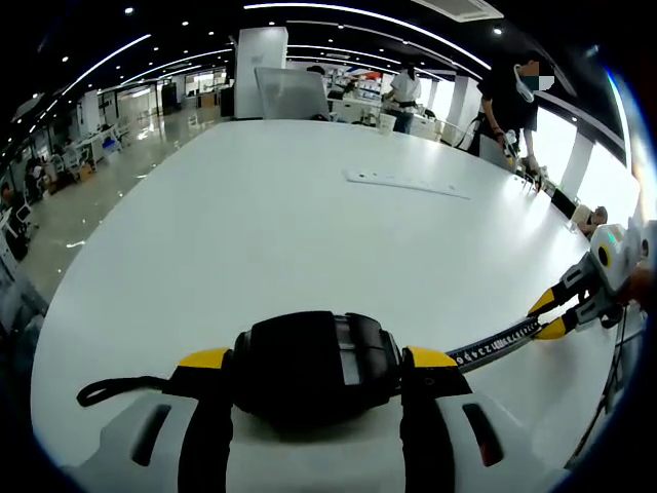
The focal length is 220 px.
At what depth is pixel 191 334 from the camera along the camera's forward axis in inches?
6.09

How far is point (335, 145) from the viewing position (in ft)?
1.88

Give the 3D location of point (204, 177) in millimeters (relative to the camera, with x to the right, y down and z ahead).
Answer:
(-240, -144, 373)

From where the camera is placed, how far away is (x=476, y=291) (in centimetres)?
22.0

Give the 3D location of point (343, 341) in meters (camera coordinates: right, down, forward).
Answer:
(0.008, 0.036, 0.078)

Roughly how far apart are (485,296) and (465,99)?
6.38 meters

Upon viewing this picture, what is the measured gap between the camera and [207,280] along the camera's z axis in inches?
7.87

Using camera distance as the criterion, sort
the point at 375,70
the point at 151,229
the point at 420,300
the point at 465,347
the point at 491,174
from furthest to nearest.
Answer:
the point at 375,70 > the point at 491,174 > the point at 151,229 > the point at 420,300 > the point at 465,347

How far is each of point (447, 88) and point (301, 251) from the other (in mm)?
6693

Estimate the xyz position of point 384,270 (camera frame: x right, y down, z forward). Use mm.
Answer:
(68, 25, 234)

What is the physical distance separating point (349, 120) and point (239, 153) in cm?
294.6

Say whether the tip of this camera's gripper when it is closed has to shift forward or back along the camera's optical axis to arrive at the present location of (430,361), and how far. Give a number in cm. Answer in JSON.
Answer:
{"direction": "back", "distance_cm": 3.2}

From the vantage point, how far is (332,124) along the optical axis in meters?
0.83

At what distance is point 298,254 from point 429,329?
16.0 centimetres

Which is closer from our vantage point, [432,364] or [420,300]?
[432,364]

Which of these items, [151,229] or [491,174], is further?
[491,174]

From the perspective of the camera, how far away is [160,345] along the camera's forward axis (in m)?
0.14

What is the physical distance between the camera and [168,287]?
186 millimetres

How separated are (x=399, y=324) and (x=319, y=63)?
6.54 metres

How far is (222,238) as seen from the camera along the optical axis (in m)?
0.25

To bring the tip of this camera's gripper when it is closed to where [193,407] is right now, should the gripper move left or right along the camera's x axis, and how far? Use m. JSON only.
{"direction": "left", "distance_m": 0.049}

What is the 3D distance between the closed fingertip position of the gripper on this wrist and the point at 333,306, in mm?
80

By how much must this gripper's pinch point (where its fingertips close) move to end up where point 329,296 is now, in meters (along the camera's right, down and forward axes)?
(0.002, -0.013, 0.088)

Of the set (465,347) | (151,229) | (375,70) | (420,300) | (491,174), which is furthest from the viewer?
(375,70)

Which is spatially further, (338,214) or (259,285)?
(338,214)

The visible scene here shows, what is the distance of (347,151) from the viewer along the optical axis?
54.0 centimetres

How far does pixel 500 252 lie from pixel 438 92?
6609 millimetres
